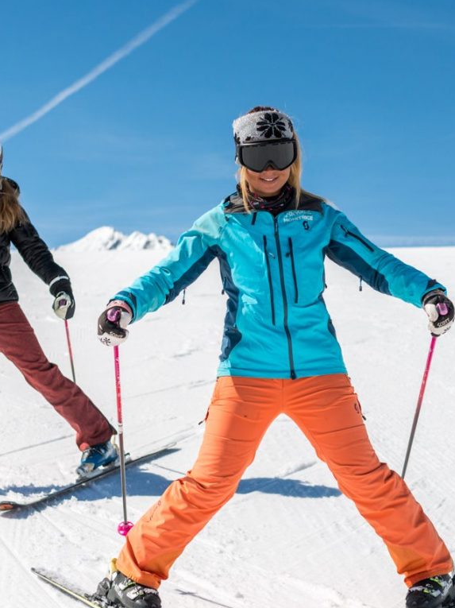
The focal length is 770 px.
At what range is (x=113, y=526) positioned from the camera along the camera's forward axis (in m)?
4.41

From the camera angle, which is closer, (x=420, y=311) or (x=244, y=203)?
(x=244, y=203)

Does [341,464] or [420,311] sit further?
[420,311]

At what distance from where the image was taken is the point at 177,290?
332 cm

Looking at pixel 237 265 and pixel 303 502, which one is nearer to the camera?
pixel 237 265

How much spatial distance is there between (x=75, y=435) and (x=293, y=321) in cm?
376

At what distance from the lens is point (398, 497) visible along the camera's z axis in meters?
3.18

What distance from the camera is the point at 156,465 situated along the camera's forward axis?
568 cm

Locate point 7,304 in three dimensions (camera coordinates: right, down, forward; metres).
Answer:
(-1.51, 0.00, 5.25)

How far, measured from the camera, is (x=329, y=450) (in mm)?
3213

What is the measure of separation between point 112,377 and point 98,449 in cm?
369

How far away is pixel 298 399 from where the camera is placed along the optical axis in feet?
10.5

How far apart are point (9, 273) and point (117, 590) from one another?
2779 mm

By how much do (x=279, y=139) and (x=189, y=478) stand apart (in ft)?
4.82

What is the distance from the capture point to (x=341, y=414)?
10.4 feet

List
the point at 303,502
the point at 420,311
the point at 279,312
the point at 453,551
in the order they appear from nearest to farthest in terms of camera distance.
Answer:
the point at 279,312 < the point at 453,551 < the point at 303,502 < the point at 420,311

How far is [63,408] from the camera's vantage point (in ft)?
17.5

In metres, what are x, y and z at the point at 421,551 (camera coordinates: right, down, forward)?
(0.80, 1.03, 3.24)

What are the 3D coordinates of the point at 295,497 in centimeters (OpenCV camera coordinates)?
(43, 122, 490)

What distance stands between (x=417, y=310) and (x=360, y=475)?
10583 mm

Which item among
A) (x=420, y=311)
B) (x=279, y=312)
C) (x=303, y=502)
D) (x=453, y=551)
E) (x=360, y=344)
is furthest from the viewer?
(x=420, y=311)

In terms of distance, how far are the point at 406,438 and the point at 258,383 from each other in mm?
3335

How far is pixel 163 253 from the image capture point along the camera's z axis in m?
30.0
